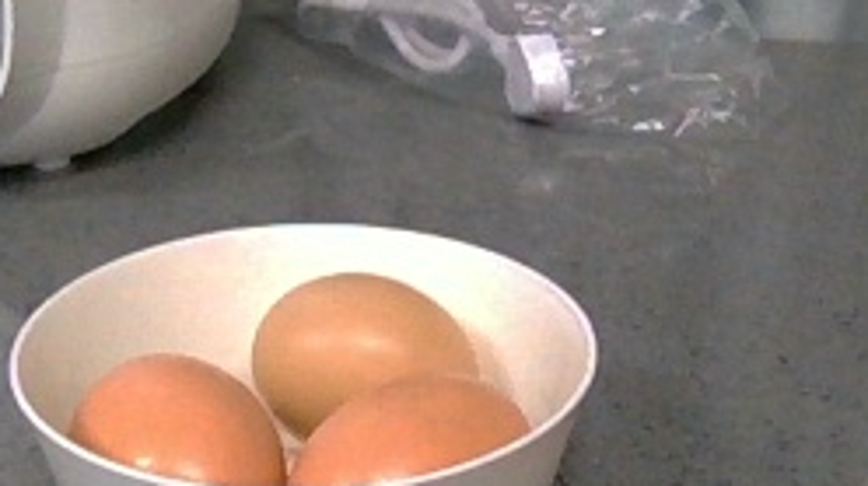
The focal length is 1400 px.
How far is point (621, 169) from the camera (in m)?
0.517
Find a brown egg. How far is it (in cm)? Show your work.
Position in the image: (169, 417)
Edge pixels: (85, 398), (277, 436)
Size in the image = sqrt((277 - 85)^2 + (436 - 398)^2) = 196 px
Real size ≈ 3.9 cm
Distance = focal length * real size / size in the image = 1400 * 3.9 / 196 = 27.9 cm
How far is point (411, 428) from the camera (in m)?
0.266
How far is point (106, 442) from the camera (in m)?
0.269
